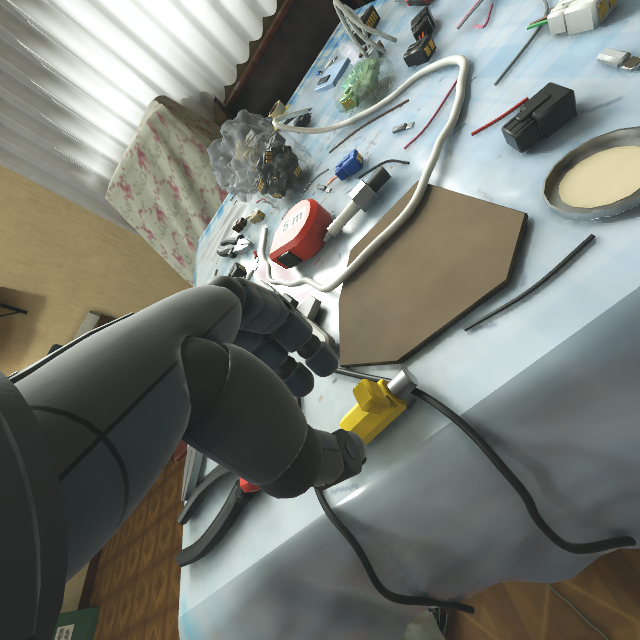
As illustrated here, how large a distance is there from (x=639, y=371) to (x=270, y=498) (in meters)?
0.228

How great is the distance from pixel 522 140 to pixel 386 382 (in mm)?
163

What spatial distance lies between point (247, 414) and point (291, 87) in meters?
1.322

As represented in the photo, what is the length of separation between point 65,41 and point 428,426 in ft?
4.909

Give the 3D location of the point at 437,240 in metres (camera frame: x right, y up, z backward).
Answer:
(0.079, 0.053, -0.192)

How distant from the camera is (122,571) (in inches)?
80.62

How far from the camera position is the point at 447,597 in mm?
191

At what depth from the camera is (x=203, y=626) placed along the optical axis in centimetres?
22.4

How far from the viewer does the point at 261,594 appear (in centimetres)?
20.4

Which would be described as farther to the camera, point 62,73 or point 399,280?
point 62,73

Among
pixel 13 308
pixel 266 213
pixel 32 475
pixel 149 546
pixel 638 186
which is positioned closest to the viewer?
pixel 32 475

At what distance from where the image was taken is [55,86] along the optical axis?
3.230ft

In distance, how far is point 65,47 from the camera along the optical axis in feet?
3.061

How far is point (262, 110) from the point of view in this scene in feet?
3.533

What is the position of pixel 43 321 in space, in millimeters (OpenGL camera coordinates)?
(-1579, -9, -1634)

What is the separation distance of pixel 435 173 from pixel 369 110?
0.174 metres

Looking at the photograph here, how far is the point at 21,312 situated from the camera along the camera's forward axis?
1.558 metres

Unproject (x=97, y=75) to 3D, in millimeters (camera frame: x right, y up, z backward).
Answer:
(-778, 854, -1000)

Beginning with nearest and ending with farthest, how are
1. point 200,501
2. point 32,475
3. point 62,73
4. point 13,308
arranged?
point 32,475, point 200,501, point 62,73, point 13,308

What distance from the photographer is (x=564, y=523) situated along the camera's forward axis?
6.52 inches

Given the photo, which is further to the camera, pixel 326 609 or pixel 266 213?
pixel 266 213

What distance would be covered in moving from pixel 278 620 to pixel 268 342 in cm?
21.0

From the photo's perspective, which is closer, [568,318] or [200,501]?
[568,318]
